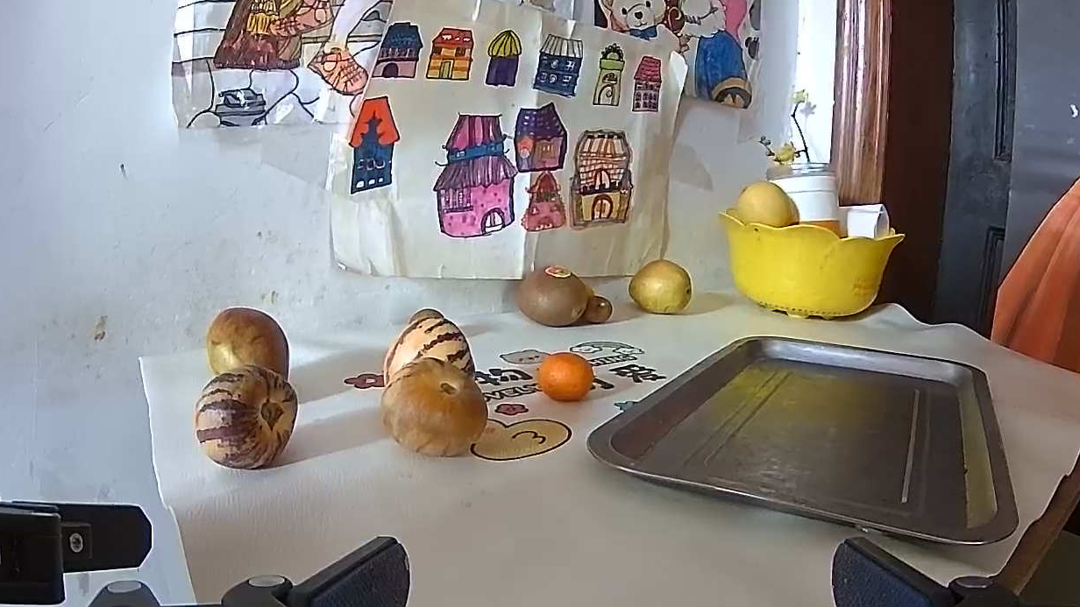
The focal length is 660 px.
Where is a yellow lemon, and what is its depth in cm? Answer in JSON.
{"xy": [659, 286], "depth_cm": 64.4}
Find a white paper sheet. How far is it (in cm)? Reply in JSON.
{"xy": [614, 571], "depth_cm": 23.4}
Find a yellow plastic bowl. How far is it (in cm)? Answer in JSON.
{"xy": [806, 273], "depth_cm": 64.5}
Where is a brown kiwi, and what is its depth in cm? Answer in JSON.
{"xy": [557, 297], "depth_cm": 56.8}
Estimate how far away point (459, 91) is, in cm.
51.7
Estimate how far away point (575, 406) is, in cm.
39.7
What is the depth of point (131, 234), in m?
0.383
